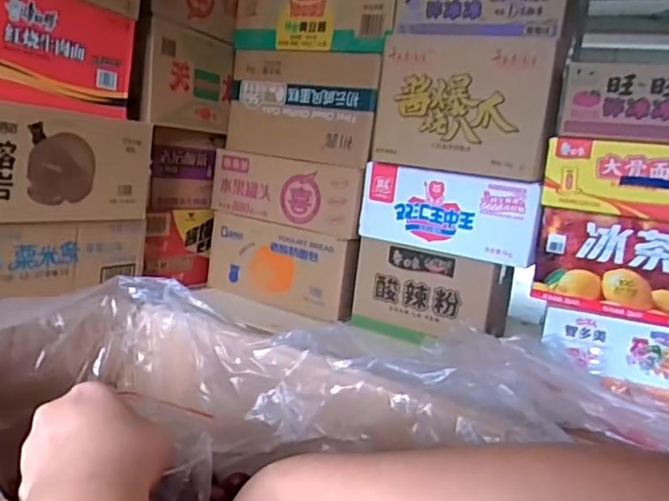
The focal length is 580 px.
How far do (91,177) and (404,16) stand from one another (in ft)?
2.705

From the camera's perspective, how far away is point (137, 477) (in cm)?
27.0

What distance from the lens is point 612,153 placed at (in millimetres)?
1217

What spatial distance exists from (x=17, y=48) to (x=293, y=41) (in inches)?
28.70

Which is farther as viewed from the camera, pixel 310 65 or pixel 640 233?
pixel 310 65

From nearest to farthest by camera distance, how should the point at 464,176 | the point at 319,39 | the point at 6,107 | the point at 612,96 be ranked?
the point at 6,107 → the point at 612,96 → the point at 464,176 → the point at 319,39

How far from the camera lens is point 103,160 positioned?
4.166 feet

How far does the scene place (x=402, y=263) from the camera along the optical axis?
1.480 m

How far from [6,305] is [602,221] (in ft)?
3.752

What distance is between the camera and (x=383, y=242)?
4.908 ft

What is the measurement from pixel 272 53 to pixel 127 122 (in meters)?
0.527

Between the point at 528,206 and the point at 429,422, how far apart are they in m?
0.910

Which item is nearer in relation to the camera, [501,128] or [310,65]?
[501,128]

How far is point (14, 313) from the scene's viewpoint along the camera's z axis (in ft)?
1.808

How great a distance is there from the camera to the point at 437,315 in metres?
1.421

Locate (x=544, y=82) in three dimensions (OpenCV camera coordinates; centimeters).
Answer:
(44.1, -35.3, 121.8)

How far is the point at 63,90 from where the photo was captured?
46.88 inches

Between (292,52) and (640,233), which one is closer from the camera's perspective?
(640,233)

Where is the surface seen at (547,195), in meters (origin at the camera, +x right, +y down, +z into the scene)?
(0.469, -0.122, 1.283)

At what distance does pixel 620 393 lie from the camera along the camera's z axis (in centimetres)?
119.1

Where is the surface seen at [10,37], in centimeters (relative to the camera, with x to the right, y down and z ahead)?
(-60.2, -39.6, 108.0)

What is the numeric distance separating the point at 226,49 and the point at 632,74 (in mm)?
1063

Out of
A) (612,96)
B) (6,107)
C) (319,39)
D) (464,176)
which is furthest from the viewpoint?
(319,39)
